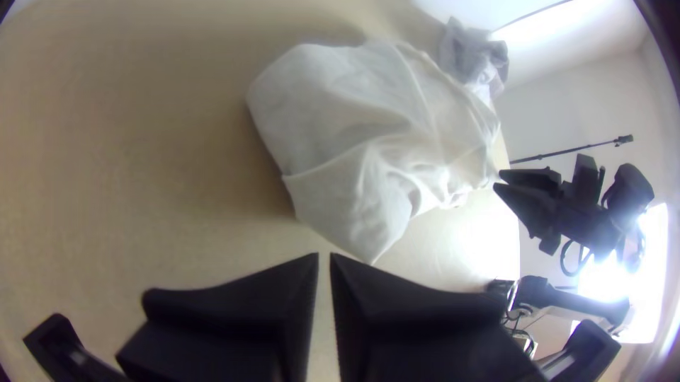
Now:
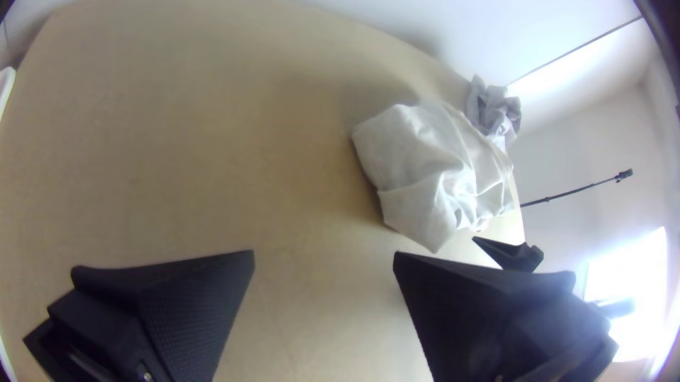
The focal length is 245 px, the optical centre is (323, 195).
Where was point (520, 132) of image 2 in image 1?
[507, 82]
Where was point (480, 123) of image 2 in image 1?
[457, 69]
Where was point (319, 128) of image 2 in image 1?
[201, 97]
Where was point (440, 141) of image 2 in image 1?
[378, 92]
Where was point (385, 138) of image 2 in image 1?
[281, 97]
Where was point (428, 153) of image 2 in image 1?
[347, 114]
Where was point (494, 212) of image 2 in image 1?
[475, 185]
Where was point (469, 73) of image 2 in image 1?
[443, 14]
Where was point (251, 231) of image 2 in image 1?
[119, 250]
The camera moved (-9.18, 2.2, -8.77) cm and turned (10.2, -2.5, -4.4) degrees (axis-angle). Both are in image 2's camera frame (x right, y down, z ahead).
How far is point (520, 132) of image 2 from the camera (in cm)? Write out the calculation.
Match in image 1: (507, 82)
Lens distortion: too large to triangulate
Depth by eye ≈ 136.2 cm
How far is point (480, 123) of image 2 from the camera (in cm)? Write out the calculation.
Match in image 1: (457, 69)
Lens distortion: too large to triangulate
Depth by eye ≈ 51.2 cm
